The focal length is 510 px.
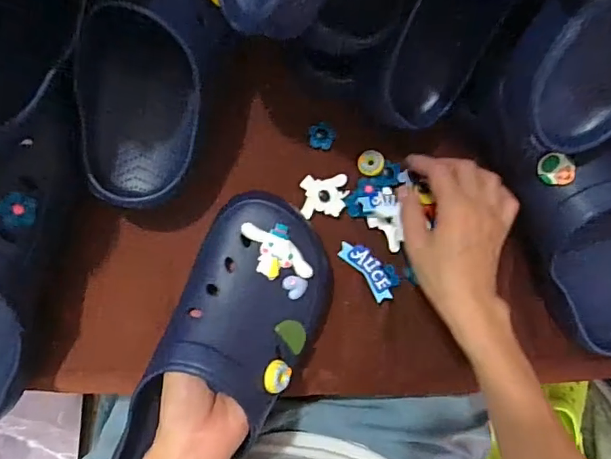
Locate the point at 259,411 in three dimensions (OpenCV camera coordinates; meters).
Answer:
(-0.034, 0.135, 0.378)

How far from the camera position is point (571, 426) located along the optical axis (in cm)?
93.8

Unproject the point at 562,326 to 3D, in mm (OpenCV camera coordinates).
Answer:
(242, 91, 474)

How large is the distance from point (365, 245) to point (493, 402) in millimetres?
167

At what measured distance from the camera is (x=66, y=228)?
0.39 meters

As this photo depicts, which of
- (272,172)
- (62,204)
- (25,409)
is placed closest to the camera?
(62,204)

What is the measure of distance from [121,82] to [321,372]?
293 millimetres

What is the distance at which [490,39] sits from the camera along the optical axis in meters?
0.41

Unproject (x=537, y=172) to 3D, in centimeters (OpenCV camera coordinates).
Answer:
(18.3, -4.5, 39.8)

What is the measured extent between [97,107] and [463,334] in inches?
12.81

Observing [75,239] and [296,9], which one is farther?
[75,239]

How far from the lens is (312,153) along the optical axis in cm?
47.0

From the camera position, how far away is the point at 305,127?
0.47 metres

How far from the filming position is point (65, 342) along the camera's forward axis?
0.42 meters

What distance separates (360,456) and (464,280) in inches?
9.52

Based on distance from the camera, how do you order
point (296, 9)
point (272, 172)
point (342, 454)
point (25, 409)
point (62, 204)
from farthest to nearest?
1. point (25, 409)
2. point (342, 454)
3. point (272, 172)
4. point (62, 204)
5. point (296, 9)

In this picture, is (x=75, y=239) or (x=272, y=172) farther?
(x=272, y=172)

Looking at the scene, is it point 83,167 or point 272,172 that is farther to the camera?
point 272,172

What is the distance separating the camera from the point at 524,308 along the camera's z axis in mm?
489

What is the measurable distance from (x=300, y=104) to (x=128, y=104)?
0.15 m

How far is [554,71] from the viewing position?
332 mm

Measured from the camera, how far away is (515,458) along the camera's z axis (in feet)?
1.25

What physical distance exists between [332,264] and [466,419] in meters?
0.23
